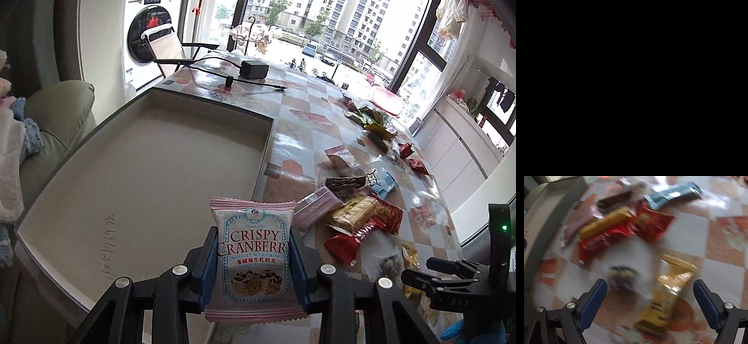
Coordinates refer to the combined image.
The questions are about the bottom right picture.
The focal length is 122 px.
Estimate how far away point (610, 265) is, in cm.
15.6
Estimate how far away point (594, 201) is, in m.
0.215
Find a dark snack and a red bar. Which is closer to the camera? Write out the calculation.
Dark snack: at (622, 277), depth: about 12.9 cm
Red bar: at (601, 242), depth: about 15.3 cm
Comparison: 12.9 < 15.3
Closer: dark snack
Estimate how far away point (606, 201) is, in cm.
18.5
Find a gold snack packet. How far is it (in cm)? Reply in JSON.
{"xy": [668, 294], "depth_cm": 11.9}
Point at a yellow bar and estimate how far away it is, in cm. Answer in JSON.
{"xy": [605, 225], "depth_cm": 15.4}
